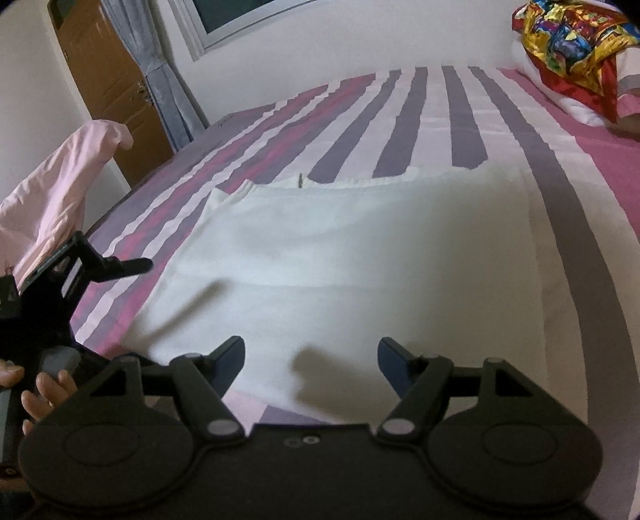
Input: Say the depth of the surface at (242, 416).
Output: Around 181 mm
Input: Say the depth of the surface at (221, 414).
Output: Around 60 mm
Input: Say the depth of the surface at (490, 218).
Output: Around 238 mm
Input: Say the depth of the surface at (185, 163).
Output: Around 822 mm
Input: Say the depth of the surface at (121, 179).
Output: Around 1857 mm
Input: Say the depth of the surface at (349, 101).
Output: Around 752 mm
